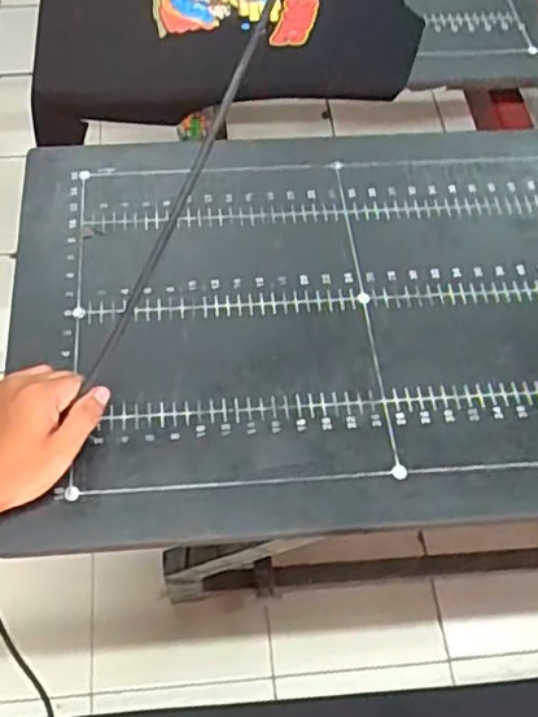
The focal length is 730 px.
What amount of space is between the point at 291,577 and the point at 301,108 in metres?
0.857

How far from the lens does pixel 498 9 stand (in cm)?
86.4

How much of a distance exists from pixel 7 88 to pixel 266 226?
1.743m

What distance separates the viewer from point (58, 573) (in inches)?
53.20

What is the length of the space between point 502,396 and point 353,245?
0.621ft

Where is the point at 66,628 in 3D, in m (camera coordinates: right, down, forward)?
(-0.369, 0.489, 1.363)

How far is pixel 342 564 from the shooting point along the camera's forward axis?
1.365 m

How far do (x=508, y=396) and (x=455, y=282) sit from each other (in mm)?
116

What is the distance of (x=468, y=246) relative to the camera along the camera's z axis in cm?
69.5

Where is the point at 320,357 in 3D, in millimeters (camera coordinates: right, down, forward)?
(44, -2, 627)

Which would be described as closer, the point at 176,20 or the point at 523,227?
the point at 523,227

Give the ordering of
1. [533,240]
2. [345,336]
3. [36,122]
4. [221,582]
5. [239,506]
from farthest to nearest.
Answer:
[221,582]
[36,122]
[533,240]
[345,336]
[239,506]

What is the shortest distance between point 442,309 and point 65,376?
0.333m

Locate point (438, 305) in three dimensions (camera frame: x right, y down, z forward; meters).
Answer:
(0.152, -0.048, 0.664)

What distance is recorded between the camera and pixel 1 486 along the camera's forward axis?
1.675ft

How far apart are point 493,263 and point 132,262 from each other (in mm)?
332

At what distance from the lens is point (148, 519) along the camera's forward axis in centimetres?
55.2

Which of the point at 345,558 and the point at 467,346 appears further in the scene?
the point at 345,558

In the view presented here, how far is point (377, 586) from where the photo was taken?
1389mm

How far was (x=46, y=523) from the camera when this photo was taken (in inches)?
21.46

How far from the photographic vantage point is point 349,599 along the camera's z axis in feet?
4.545

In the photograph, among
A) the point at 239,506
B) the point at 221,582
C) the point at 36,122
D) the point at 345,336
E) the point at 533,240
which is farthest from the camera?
the point at 221,582
